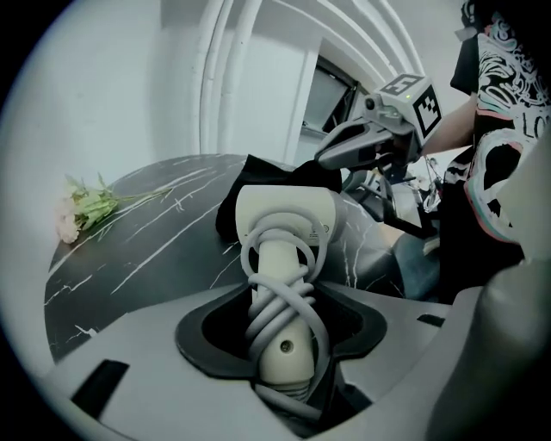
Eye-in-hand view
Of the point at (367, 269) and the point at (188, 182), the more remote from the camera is the point at (188, 182).
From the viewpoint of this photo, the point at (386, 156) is 0.147 m away.
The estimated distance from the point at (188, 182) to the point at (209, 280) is 0.277 m.
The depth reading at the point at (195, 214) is 0.206 m.
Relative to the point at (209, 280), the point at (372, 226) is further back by 0.156 m.
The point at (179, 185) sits 0.270 m from the camera.
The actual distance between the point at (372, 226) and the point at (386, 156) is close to 0.194 m.
